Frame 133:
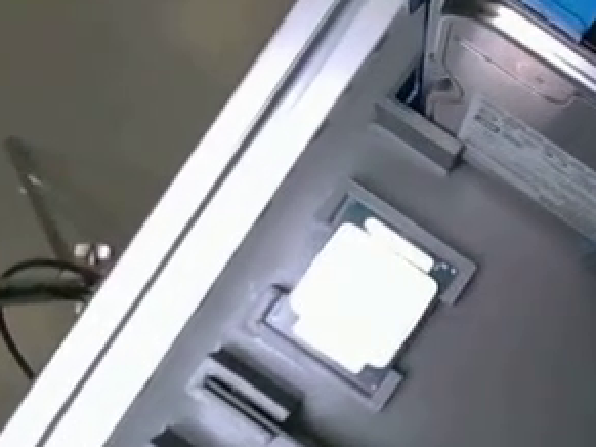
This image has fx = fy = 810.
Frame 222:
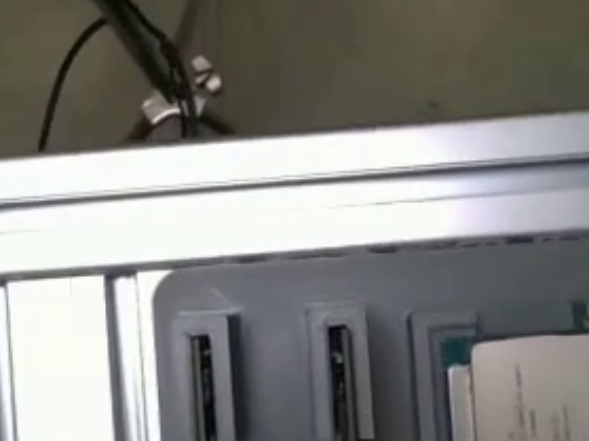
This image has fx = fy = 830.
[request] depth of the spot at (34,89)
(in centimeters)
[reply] 111.6 cm
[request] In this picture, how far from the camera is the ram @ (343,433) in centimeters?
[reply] 21.7 cm
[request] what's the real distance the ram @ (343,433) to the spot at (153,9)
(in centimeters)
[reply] 100.2 cm
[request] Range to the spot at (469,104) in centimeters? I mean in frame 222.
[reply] 111.2 cm
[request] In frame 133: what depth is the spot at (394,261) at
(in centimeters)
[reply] 28.6 cm
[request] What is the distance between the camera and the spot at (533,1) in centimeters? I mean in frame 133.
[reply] 14.7 cm
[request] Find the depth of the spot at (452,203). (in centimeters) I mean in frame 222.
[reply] 25.0 cm
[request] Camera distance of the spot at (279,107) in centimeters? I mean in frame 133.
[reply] 32.0 cm
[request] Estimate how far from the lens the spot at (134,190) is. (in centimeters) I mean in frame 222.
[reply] 25.1 cm
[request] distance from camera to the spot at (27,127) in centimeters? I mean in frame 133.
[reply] 123.2 cm
